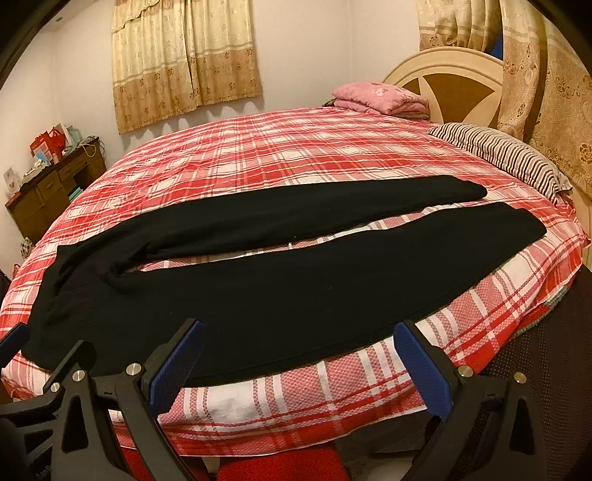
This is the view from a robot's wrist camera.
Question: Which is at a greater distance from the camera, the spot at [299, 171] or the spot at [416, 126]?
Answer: spot at [416, 126]

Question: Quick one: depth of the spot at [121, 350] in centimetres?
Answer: 17.7

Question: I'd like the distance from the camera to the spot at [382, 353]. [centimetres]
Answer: 16.8

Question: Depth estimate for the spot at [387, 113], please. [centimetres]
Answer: 104.6

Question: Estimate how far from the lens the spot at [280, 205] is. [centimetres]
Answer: 35.4

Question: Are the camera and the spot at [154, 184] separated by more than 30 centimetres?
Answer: Yes

